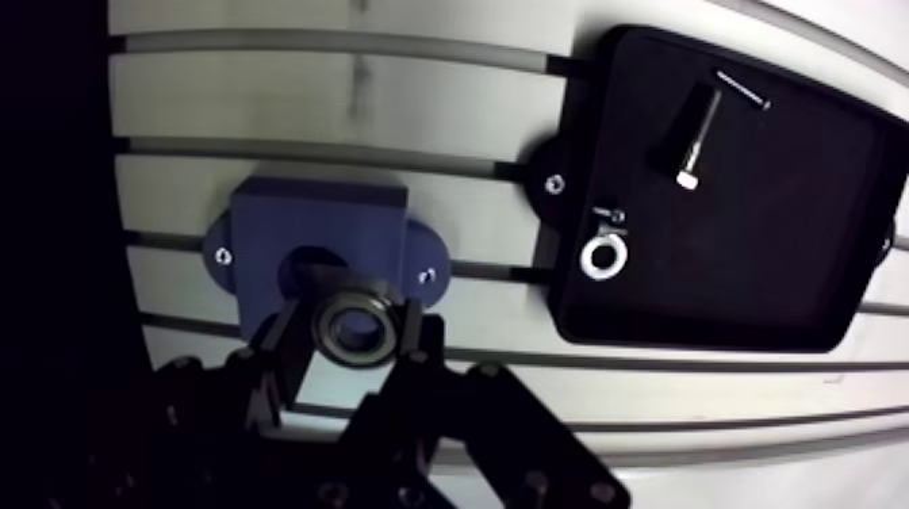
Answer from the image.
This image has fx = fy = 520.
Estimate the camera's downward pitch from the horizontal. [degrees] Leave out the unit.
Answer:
64
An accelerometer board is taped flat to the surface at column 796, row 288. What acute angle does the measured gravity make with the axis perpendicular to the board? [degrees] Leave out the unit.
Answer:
1
